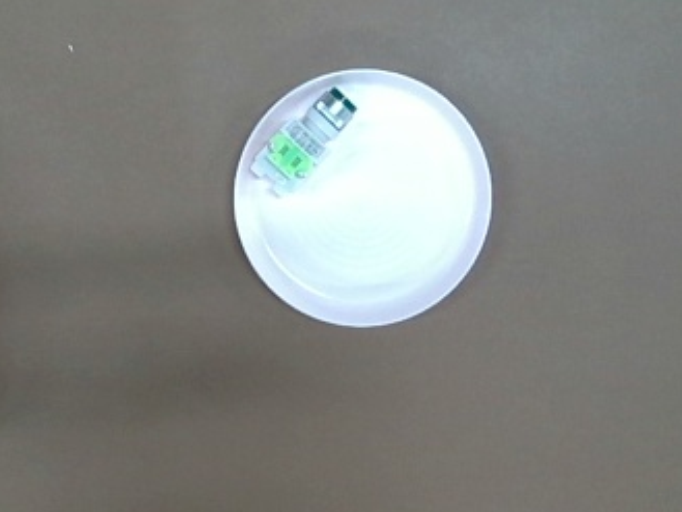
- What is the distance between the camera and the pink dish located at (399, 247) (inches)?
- 23.6 inches
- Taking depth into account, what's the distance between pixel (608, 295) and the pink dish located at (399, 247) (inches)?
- 6.3 inches
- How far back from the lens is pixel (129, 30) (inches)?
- 23.0 inches
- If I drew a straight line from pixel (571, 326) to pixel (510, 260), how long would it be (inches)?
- 2.7 inches
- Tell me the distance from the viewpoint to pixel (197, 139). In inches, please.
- 23.4 inches
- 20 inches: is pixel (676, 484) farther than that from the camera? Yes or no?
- yes
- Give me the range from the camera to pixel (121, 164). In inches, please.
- 23.5 inches
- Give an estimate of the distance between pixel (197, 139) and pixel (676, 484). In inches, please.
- 17.8 inches
